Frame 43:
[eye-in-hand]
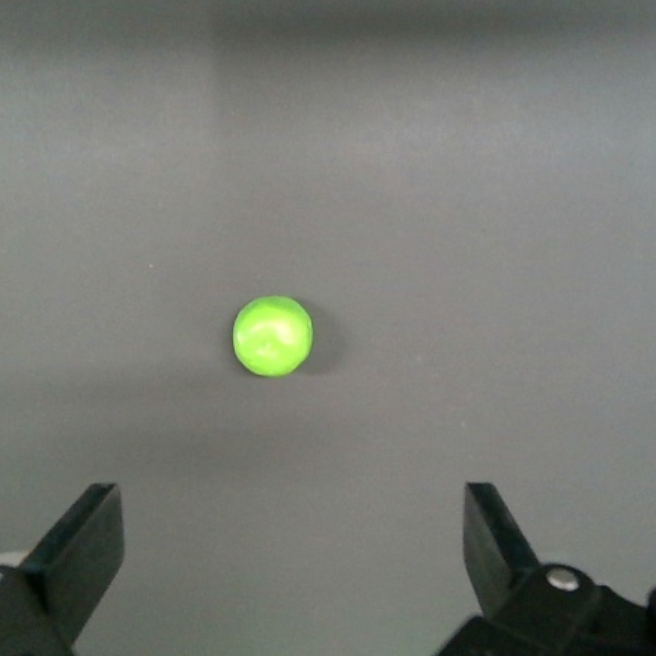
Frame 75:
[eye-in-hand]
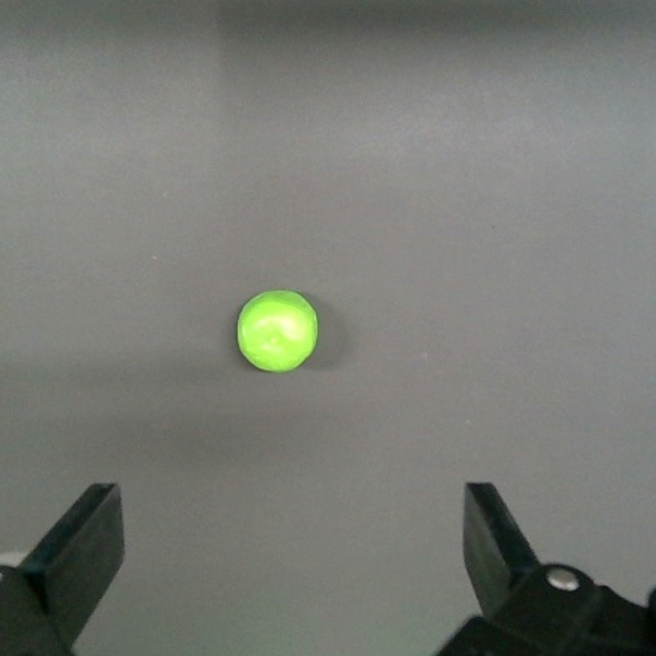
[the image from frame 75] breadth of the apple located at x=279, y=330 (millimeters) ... 77
